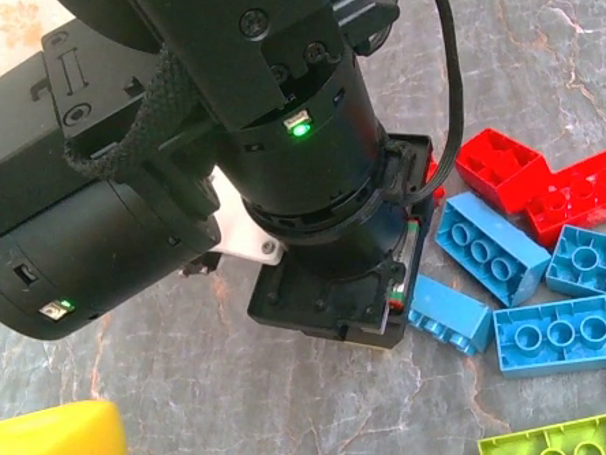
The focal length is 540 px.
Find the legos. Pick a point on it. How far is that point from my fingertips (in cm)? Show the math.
Where the fingertips would meet: pixel (387, 427), depth ≈ 9.4 cm
Legos: pixel (564, 339), depth ≈ 26.8 cm
Forward = object depth - fingertip depth = 26.8 - 9.4 = 17.4 cm
Right of the fingertips ≈ 9.1 cm
Down from the fingertips ≈ 2.1 cm
Total distance = √(forward² + right² + down²) = √(17.4² + 9.1² + 2.1²) = 19.7 cm
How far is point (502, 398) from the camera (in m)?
0.28
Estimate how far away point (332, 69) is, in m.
0.15
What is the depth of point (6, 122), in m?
0.14
